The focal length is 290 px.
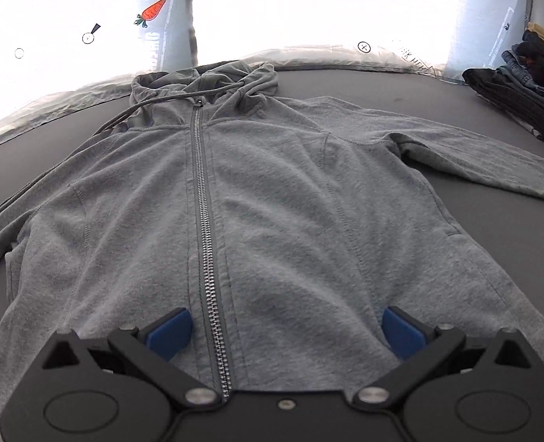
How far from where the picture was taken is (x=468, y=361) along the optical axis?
0.068 meters

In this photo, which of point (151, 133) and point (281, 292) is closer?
point (281, 292)

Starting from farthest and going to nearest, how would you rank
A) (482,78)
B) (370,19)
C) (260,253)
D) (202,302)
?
(370,19), (482,78), (260,253), (202,302)

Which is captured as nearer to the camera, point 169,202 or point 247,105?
point 169,202

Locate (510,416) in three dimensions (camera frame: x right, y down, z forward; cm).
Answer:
(4.7, 3.8, 3.4)

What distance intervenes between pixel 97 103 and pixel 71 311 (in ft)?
1.709

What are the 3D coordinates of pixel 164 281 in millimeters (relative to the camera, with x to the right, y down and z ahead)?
(-64, 35, 165)

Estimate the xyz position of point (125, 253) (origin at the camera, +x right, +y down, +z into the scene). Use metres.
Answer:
(-0.102, 0.021, 0.187)

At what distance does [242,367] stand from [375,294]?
84 millimetres

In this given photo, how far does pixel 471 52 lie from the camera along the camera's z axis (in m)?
0.519

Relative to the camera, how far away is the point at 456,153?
11.15 inches

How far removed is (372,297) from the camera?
156 millimetres

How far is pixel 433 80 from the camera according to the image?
1.750 feet

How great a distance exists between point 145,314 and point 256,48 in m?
0.542

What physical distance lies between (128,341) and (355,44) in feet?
2.216

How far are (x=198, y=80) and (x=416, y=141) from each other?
300 mm

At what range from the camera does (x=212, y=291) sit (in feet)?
0.527

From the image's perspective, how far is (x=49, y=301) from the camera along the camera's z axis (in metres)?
0.153

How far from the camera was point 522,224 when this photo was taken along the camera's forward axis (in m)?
0.203

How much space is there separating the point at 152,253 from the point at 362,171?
0.576 ft

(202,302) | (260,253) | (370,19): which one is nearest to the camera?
(202,302)

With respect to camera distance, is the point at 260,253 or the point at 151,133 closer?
the point at 260,253

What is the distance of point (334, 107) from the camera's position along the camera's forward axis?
1.184 ft
